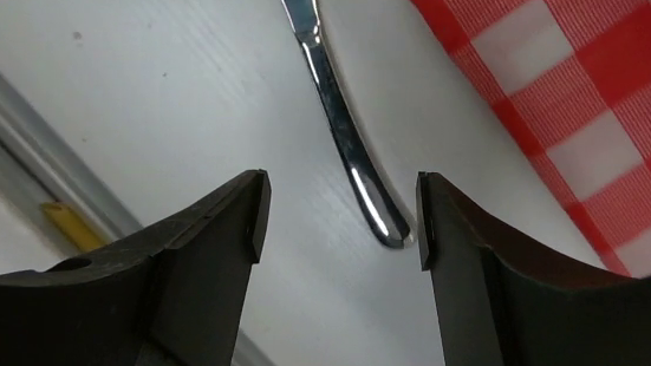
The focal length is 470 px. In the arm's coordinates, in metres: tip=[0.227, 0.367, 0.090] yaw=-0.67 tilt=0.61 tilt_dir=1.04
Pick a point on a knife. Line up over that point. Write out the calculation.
Knife: at (307, 33)
Going straight down, the gripper lands at: (361, 127)
Gap right in the picture: about -0.023 m
Gap up in the picture: about 0.043 m
Picture right, in the arm's axes = (cos(yaw), sin(yaw)) = (cos(-0.67), sin(-0.67)) = (0.784, -0.621)
Picture up, in the arm's axes = (-sin(yaw), cos(yaw)) = (0.621, 0.784)
Move = gap right * picture right + gap up * picture up = -0.023 * (0.784, -0.621) + 0.043 * (0.621, 0.784) = (0.009, 0.048) m
New position = tip + move = (0.227, 0.367) + (0.009, 0.048) = (0.236, 0.415) m
Distance to move = sqrt(0.009^2 + 0.048^2) = 0.049 m
Lined up to begin with (within 0.02 m)? 0.049 >= 0.02, so no
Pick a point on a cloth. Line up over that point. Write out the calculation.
Cloth: at (538, 20)
Going straight down, the gripper lands at: (361, 127)
Gap right in the picture: about 0.071 m
Gap up in the picture: about 0.049 m
Picture right, in the arm's axes = (cos(yaw), sin(yaw)) = (cos(-0.67), sin(-0.67)) = (0.784, -0.621)
Picture up, in the arm's axes = (-sin(yaw), cos(yaw)) = (0.621, 0.784)
Move = gap right * picture right + gap up * picture up = 0.071 * (0.784, -0.621) + 0.049 * (0.621, 0.784) = (0.086, -0.006) m
New position = tip + move = (0.227, 0.367) + (0.086, -0.006) = (0.313, 0.361) m
Distance to move = sqrt(0.086^2 + (-0.006)^2) = 0.086 m
Lined up to begin with (within 0.02 m)? 0.086 >= 0.02, so no
